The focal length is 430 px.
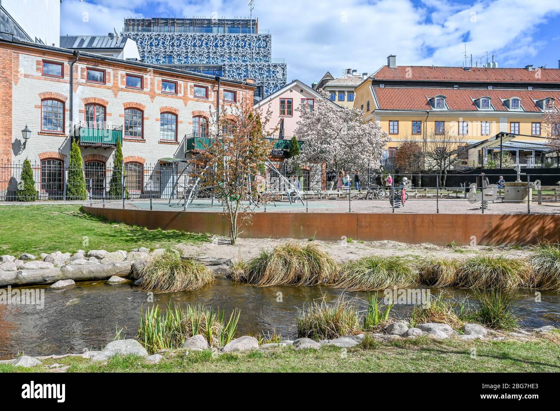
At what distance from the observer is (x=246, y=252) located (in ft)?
43.8

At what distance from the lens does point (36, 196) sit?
83.1ft

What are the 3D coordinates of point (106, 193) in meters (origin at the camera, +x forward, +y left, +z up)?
(28.31, 11.35, 0.80)

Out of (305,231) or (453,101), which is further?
(453,101)

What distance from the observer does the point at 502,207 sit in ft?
64.0

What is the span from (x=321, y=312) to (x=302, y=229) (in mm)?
8083

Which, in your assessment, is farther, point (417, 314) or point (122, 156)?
point (122, 156)

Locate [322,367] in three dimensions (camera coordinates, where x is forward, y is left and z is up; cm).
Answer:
(455, -45, -170)

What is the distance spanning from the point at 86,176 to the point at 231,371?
28713 millimetres

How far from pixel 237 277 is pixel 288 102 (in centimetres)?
3651

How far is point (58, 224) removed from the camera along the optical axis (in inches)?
618

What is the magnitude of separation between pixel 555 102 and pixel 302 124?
34.8 metres

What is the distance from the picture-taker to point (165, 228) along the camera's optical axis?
15898 mm

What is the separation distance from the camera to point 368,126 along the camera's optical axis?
120 ft

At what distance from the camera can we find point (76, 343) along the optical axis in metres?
6.89

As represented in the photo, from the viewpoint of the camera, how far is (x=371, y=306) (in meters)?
7.29

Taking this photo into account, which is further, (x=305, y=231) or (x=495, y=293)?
(x=305, y=231)

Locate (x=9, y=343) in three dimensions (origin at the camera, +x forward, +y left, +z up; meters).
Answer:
(6.89, 4.30, -2.20)

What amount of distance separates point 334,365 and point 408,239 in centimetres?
1088

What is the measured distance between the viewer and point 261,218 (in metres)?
15.3

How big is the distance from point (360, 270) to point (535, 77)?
59.3 meters
